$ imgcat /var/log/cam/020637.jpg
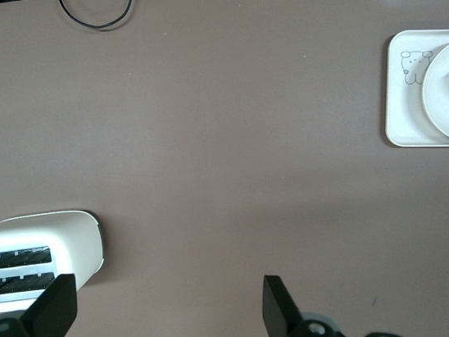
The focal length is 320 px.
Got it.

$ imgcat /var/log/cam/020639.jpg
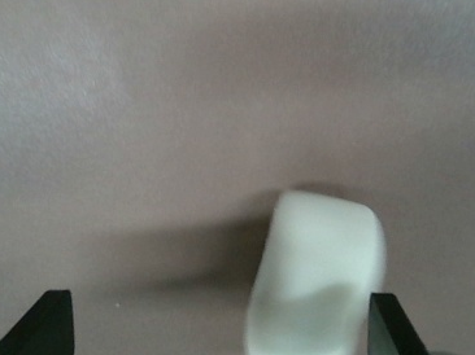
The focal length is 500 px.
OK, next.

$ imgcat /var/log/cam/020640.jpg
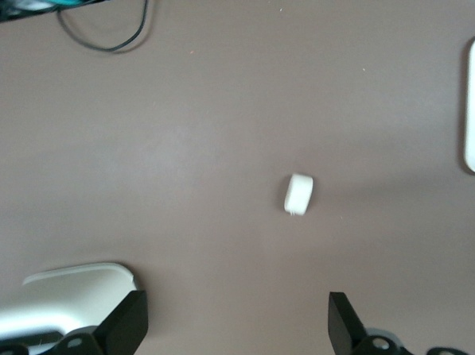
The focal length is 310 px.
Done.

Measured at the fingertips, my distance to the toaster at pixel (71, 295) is 39 centimeters.
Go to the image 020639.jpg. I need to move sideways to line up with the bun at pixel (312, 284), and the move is 3 centimeters right.
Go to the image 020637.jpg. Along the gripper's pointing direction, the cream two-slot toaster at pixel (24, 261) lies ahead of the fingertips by 35 centimeters.
